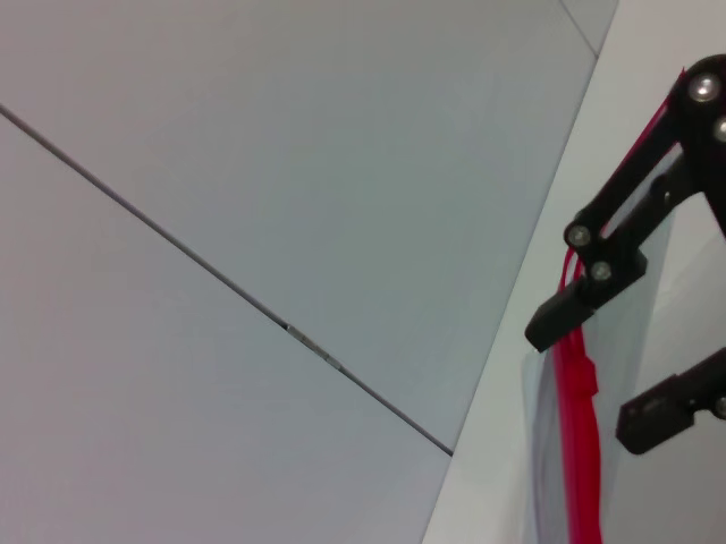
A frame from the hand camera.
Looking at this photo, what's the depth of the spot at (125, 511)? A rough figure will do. 35 cm
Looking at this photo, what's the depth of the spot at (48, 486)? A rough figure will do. 32 cm
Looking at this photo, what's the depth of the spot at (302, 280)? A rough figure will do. 43 cm
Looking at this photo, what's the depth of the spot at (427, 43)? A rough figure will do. 52 cm
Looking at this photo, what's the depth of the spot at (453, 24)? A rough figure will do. 54 cm
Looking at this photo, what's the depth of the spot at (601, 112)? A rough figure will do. 63 cm
